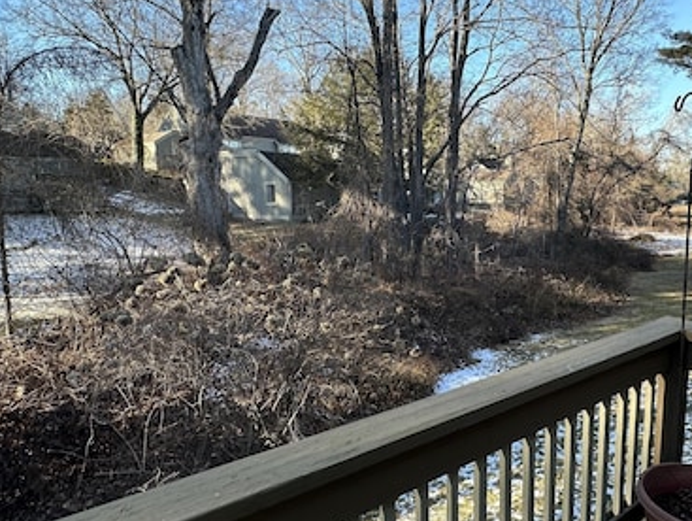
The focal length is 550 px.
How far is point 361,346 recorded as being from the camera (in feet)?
18.2

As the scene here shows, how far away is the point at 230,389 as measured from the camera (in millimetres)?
4454

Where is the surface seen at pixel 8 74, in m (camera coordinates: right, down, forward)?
(-3.04, -1.73, 5.74)

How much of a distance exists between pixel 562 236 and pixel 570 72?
11.9 feet

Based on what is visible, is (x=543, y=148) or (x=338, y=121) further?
(x=338, y=121)

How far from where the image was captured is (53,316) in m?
5.11

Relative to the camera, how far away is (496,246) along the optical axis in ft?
35.6

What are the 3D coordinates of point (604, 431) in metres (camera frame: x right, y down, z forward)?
(0.90, 0.59, 1.77)

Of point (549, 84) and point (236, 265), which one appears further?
point (549, 84)

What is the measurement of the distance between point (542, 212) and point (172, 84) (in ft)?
41.8

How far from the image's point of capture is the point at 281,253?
293 inches

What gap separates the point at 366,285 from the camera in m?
7.40

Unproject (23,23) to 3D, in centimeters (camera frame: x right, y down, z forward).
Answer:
(-842, -640, 1654)

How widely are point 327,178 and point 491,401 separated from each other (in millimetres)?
18946

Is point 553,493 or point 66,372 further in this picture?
point 66,372

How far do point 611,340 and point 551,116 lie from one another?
13.6m

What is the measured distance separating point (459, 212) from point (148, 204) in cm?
744

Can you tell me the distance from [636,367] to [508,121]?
569 inches

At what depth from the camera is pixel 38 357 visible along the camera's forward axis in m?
4.32

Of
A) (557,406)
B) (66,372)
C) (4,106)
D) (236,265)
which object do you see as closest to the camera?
(557,406)

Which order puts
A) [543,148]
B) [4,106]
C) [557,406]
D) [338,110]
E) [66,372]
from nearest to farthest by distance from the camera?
1. [557,406]
2. [66,372]
3. [4,106]
4. [543,148]
5. [338,110]

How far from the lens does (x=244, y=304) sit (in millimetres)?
5224

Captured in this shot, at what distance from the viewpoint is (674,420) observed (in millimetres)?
1979
